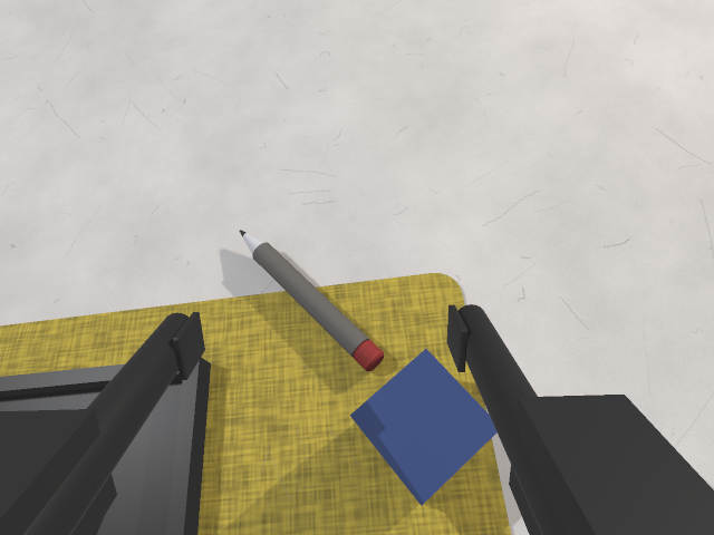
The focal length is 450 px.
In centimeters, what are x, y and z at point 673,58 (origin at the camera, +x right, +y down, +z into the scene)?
(18.2, -12.0, 26.1)

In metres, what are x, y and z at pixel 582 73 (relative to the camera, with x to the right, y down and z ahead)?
(0.131, -0.113, 0.264)

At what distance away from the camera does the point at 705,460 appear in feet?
0.56

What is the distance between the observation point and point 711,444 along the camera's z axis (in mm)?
174

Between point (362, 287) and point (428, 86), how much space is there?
137mm

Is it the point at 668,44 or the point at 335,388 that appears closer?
the point at 335,388

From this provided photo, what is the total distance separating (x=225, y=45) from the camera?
0.31 m

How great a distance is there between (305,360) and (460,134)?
151 millimetres

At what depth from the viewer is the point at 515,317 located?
8.05 inches

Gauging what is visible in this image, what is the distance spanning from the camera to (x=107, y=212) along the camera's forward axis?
25.9 cm

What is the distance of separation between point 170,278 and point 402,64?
0.19 m

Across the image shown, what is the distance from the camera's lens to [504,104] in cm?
26.1

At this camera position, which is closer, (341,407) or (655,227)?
(341,407)

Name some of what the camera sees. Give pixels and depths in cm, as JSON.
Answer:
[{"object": "pen", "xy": [316, 303], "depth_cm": 20.5}, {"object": "block", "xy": [424, 425], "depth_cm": 15.3}]

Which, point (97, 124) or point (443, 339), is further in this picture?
point (97, 124)

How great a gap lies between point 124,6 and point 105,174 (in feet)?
0.54

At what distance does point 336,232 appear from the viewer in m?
0.23

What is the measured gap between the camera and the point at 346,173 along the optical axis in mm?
252
